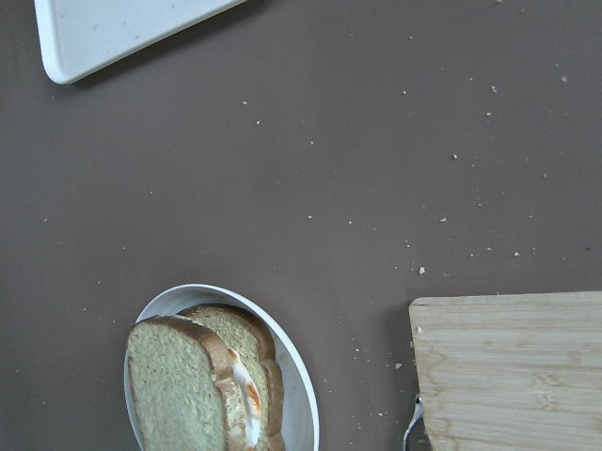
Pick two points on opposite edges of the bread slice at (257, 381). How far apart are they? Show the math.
True size ≈ 10.9 cm
Opposite edges: (214, 304), (281, 424)
Size in the image = √((281 - 214)² + (424 - 304)²) = 137 px
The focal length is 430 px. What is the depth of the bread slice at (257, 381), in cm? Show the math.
Depth = focal length × true size / size in the image = 430 × 10.9 / 137 = 34.2 cm
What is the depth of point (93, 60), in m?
0.424
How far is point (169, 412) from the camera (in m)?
0.337
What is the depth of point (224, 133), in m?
0.360
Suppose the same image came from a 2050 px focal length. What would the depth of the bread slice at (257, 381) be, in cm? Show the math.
Depth = focal length × true size / size in the image = 2050 × 10.9 / 137 = 163.1 cm
